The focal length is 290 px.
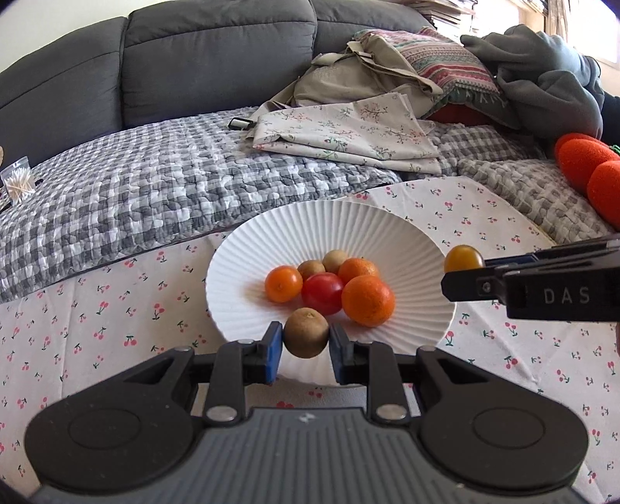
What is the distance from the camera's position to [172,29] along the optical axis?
1.862 feet

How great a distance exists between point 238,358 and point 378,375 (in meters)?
0.045

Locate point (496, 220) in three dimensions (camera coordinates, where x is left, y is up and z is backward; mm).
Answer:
(-271, 57, -344)

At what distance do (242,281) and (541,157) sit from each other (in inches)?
32.44

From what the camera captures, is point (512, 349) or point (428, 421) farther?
point (512, 349)

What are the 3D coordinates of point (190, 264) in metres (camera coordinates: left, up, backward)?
(0.128, -0.004, -0.303)

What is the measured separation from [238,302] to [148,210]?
0.193 meters

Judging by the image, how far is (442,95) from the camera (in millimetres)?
509

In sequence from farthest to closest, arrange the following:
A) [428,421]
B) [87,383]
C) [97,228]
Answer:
[97,228] > [87,383] > [428,421]

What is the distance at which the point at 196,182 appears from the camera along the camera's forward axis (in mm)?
351

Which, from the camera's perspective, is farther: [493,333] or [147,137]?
[147,137]

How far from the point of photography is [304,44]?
2.236 ft

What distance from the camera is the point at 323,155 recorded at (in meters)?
0.400

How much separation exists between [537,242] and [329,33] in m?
0.840

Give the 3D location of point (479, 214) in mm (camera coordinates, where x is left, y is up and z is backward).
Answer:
(-250, 66, -359)

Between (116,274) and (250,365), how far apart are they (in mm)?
281

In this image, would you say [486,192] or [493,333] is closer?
[493,333]

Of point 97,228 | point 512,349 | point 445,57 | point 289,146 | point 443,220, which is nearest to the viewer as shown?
point 512,349

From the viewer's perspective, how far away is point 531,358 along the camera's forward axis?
0.659ft

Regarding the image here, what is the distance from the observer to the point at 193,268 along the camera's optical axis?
0.299 metres

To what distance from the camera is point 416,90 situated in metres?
0.505

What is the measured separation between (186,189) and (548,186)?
55.2 cm

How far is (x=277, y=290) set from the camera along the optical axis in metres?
0.235
